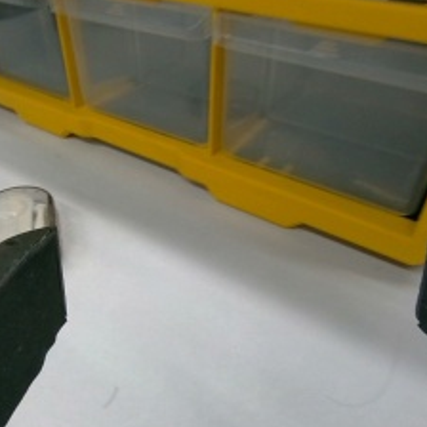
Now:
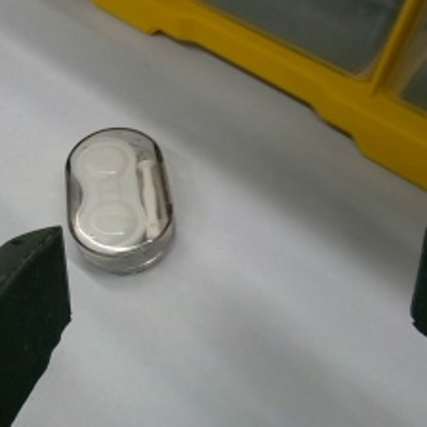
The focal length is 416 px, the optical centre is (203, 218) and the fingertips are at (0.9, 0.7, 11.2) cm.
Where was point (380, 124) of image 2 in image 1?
[221, 173]
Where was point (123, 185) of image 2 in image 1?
[20, 221]
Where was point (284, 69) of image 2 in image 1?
[154, 146]
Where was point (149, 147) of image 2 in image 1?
[44, 197]
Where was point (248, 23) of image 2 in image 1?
[129, 120]
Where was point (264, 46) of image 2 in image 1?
[139, 132]
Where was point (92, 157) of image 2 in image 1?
out of view
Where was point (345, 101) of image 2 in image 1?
[195, 161]
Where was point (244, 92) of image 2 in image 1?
[131, 168]
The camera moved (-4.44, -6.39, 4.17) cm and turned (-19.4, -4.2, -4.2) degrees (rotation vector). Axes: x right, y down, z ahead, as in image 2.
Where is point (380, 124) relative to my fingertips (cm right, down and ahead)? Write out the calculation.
In image 1: (221, 173)
Lens distortion: small
With the camera's turn undone = (221, 173) rotated by (19.4, 4.2, 4.2) degrees = (265, 21)
Disparity in x = 265 − 380 = -115 px
Pixels from centre = 265 − 203 = 62 px
Depth = (focal length × move right − pixels from centre × move ahead) / disparity = (416 × (-4.44) − 62 × 4.17) / (-115) = (-1847.04 − 258.54) / (-115) = -2105.58 / (-115) = 18.3 cm
Right of the camera = (x − centre x) × depth / focal length = (380 − 203) × 18.3 / 416 = 7.8 cm
Down from the camera = (y − centre y) × depth / focal length = (124 − 218) × 18.3 / 416 = -4.1 cm
Offset = (right, down, depth) − fingertips = (7.8, -4.1, 18.3) − (0.9, 0.7, 11.2) = (6.9, -4.8, 7.1) cm
Would the fingertips close on that exact spot? no
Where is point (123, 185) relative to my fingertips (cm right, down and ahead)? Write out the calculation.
In image 1: (20, 221)
Lens distortion: small
With the camera's turn undone = (20, 221) rotated by (19.4, 4.2, 4.2) degrees = (51, 64)
Disparity in y = 64 − 185 = -121 px
Pixels from centre = 64 − 218 = -154 px
Depth = (focal length × move down − pixels from centre × move ahead) / disparity = (416 × (-6.39) − (-154) × 4.17) / (-121) = (-2658.24 − (-642.18)) / (-121) = -2016.06 / (-121) = 16.7 cm
Right of the camera = (x − centre x) × depth / focal length = (123 − 203) × 16.7 / 416 = -3.2 cm
Down from the camera = (y − centre y) × depth / focal length = (185 − 218) × 16.7 / 416 = -1.3 cm
Offset = (right, down, depth) − fingertips = (-3.2, -1.3, 16.7) − (0.9, 0.7, 11.2) = (-4.1, -2.0, 5.5) cm
Would the fingertips close on that exact spot? no
